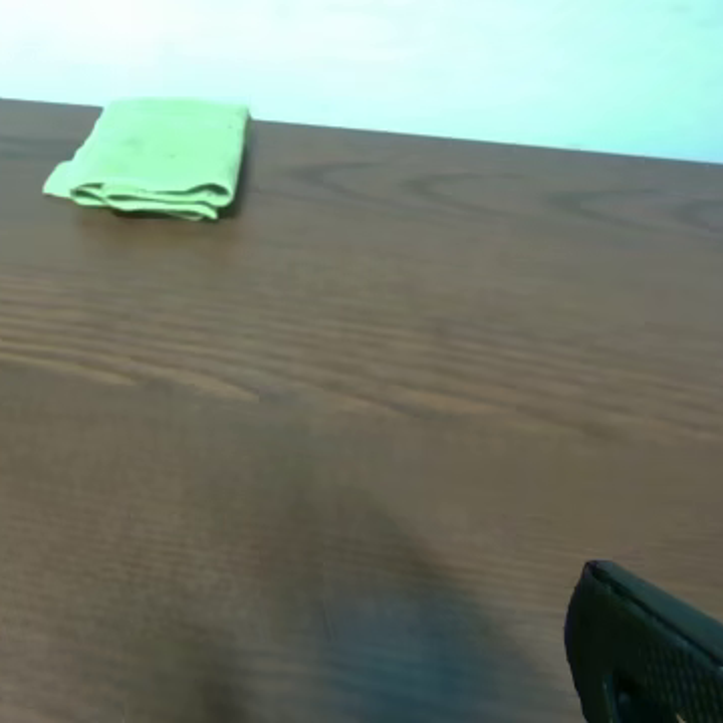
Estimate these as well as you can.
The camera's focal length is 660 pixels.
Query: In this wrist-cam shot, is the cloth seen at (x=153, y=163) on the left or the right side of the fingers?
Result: left
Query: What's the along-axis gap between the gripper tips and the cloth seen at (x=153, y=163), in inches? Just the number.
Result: 15.8
